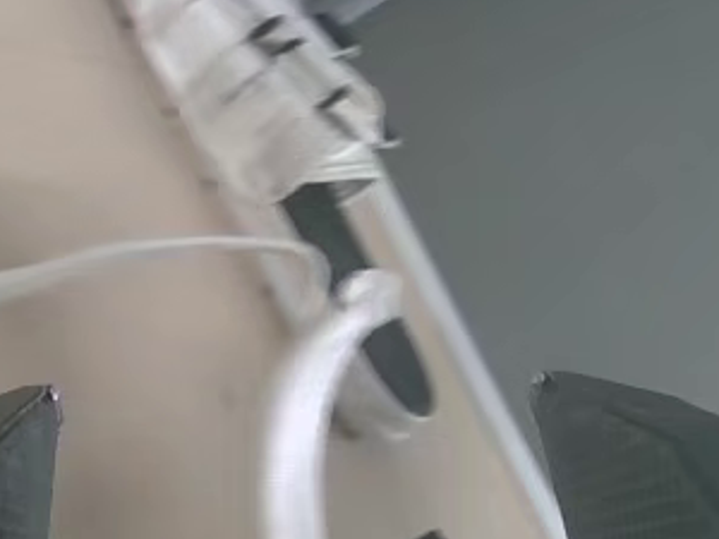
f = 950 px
Between the surface at column 689, row 523 and the surface at column 255, row 274, the one that comes first in depth is the surface at column 689, row 523.
For the surface at column 650, row 403 versus the surface at column 284, row 20, closer to the camera is the surface at column 650, row 403.
The depth of the surface at column 236, row 128 is 372 mm.
In the real scene, the surface at column 341, row 152 and the surface at column 689, row 523 are separated by 319 mm, point to point.
The distance from the camera to the surface at column 250, row 214 is 378 mm.
The depth of the surface at column 341, row 152 is 384 mm.
A string stretched from the surface at column 284, row 20 to the surface at column 236, row 128 would measure 49 mm.
